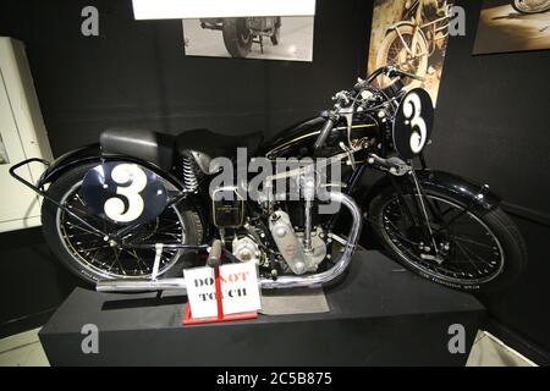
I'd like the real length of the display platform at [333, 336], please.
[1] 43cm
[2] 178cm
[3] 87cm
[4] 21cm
2
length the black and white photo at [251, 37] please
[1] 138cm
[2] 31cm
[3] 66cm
3
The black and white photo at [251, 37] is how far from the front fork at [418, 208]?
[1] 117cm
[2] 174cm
1
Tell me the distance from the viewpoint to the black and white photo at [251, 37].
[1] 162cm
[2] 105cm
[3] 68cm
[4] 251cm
1
